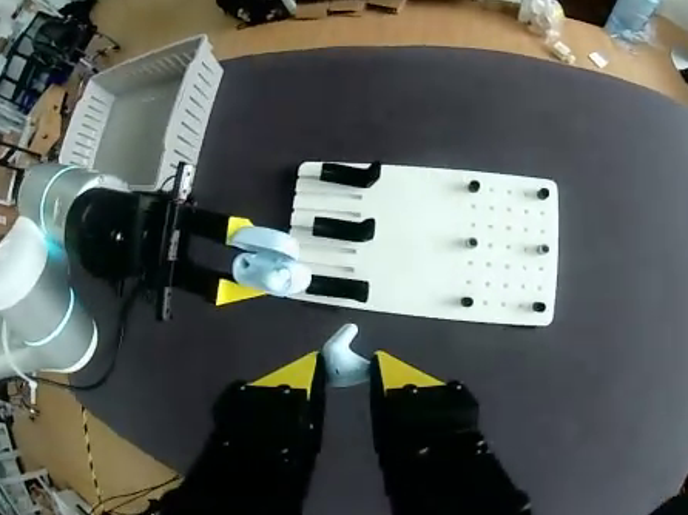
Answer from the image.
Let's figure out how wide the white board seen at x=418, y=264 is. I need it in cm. It measures about 15.8 cm.
